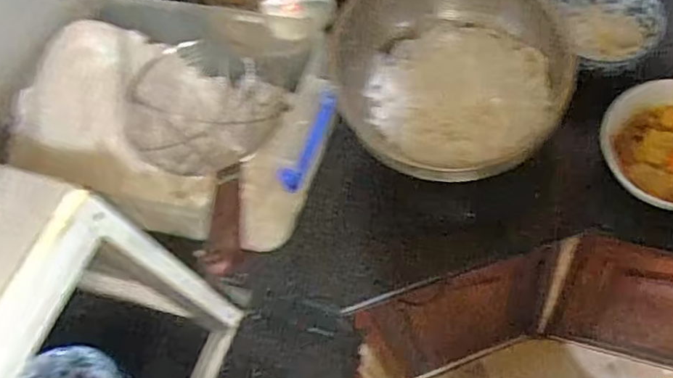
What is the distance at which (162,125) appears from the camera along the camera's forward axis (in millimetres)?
903

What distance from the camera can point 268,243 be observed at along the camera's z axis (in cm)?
82.3

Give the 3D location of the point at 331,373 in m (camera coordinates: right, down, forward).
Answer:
(-0.003, 0.280, 0.887)

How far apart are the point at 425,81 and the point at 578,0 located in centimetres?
29.1

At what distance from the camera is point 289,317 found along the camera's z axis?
3.059 feet

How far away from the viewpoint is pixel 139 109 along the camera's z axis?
0.894 meters

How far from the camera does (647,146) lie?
2.345ft

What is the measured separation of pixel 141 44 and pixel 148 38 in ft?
0.067

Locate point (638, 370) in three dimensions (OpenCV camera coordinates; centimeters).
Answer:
(68.5, 41.4, 119.5)

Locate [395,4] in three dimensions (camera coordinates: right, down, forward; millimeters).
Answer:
(89, -267, 845)

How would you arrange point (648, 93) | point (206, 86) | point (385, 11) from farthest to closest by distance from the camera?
point (206, 86) > point (385, 11) > point (648, 93)

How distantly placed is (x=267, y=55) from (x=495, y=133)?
0.389 meters

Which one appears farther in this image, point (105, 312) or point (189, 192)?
point (105, 312)

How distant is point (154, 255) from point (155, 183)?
0.190 meters

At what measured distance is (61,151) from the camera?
812mm

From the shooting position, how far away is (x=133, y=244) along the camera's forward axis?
686mm

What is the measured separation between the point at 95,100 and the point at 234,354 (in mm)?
403

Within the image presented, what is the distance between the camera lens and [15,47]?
973 millimetres

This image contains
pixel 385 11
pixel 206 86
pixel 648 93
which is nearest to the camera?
pixel 648 93

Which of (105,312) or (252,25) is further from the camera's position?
(105,312)

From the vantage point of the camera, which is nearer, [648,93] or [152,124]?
[648,93]

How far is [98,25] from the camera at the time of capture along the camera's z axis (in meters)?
0.886

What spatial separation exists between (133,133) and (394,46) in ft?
1.260
